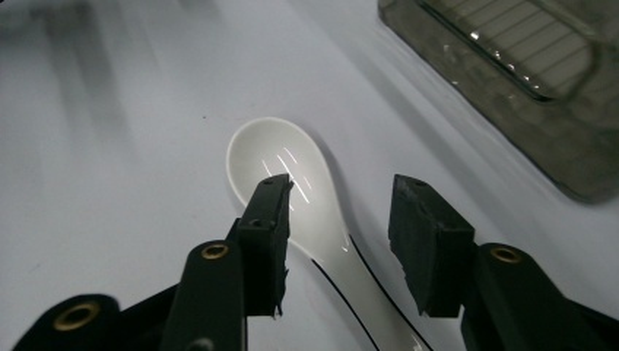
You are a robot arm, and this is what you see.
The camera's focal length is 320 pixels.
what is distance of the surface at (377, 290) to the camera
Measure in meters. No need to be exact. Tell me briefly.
The surface at (377, 290) lies at roughly 0.13 m from the camera.
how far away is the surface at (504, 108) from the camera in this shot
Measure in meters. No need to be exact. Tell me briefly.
Looking through the camera, the surface at (504, 108) is about 0.13 m away.
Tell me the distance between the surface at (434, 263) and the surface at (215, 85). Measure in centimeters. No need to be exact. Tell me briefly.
The surface at (215, 85) lies at a distance from the surface at (434, 263) of about 17 cm.
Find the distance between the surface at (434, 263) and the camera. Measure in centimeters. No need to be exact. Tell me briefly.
The distance between the lens and the surface at (434, 263) is 7 cm.
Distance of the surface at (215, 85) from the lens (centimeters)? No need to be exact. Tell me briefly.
The surface at (215, 85) lies at roughly 19 cm from the camera.
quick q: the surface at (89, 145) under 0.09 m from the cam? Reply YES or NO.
NO.
